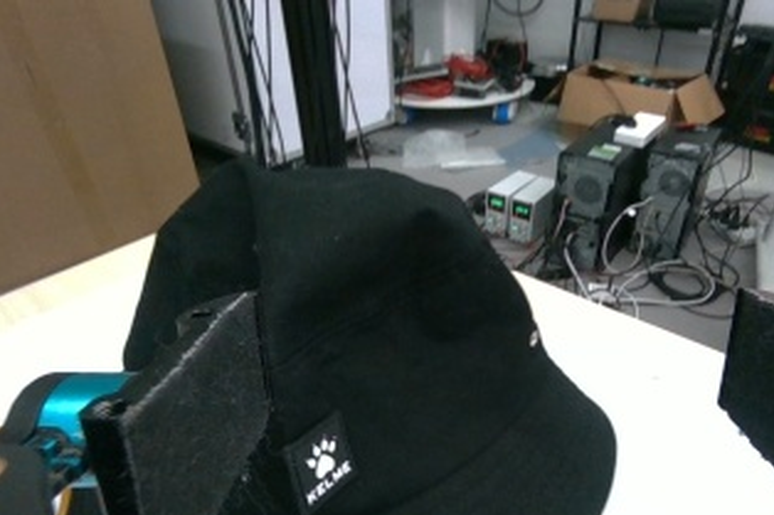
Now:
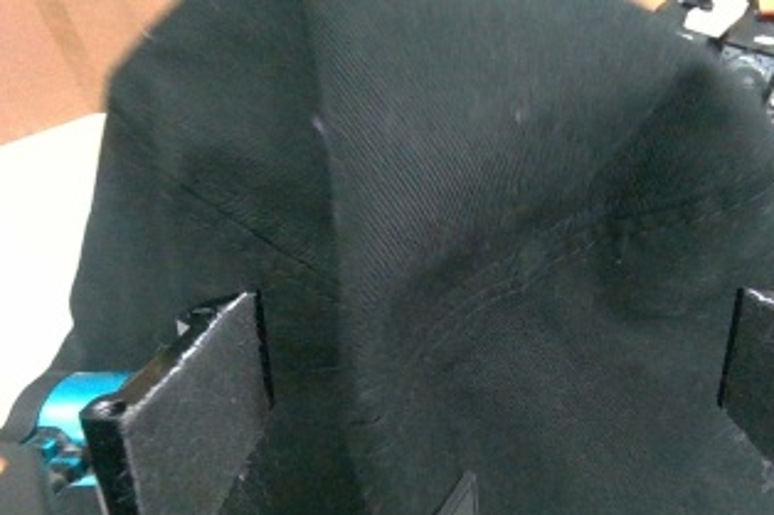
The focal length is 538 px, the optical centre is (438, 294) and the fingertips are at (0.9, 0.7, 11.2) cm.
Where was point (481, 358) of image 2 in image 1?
[348, 358]
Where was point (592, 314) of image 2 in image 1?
[416, 337]
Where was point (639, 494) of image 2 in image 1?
[453, 441]
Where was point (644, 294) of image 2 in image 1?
[440, 323]
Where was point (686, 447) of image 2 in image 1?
[483, 413]
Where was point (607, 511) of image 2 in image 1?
[433, 451]
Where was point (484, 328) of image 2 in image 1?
[348, 343]
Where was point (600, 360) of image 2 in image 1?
[422, 361]
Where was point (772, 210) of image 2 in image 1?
[489, 271]
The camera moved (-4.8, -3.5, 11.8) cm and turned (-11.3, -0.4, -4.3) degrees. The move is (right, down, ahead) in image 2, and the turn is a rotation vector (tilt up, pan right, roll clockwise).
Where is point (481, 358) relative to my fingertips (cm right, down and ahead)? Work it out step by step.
Same point in image 1: (348, 358)
Lens distortion: small
Corrected for the turn = (348, 358) rotated by (11.3, 0.4, 4.3) degrees = (352, 245)
Shift in x = 352 - 481 = -129 px
Pixels from centre = 352 - 438 = -86 px
Depth = (focal length * move right - pixels from centre * move ahead) / shift = (538 * (-4.8) - (-86) * 11.8) / (-129) = (-2582.4 - (-1014.8)) / (-129) = -1567.6 / (-129) = 12.2 cm
Right of the camera = (x - centre x) * depth / focal length = (481 - 438) * 12.2 / 538 = 1.0 cm
Down from the camera = (y - centre y) * depth / focal length = (358 - 294) * 12.2 / 538 = 1.5 cm
From the fingertips = (right, down, depth) - fingertips = (1.0, 1.5, 12.2) - (0.9, 0.7, 11.2) = (0.1, 0.8, 1.0) cm
Between the fingers? maybe
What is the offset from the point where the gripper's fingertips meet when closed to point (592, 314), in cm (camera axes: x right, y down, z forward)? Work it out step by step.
Same point in image 1: (416, 337)
Lens distortion: small
Corrected for the turn = (416, 337) rotated by (11.3, 0.4, 4.3) degrees = (421, 229)
Shift in x = 421 - 592 = -171 px
Pixels from centre = 421 - 438 = -17 px
Depth = (focal length * move right - pixels from centre * move ahead) / shift = (538 * (-4.8) - (-17) * 11.8) / (-171) = (-2582.4 - (-200.6)) / (-171) = -2381.8 / (-171) = 13.9 cm
Right of the camera = (x - centre x) * depth / focal length = (592 - 438) * 13.9 / 538 = 4.0 cm
Down from the camera = (y - centre y) * depth / focal length = (314 - 294) * 13.9 / 538 = 0.5 cm
From the fingertips = (right, down, depth) - fingertips = (4.0, 0.5, 13.9) - (0.9, 0.7, 11.2) = (3.1, -0.2, 2.7) cm
Between the fingers? no
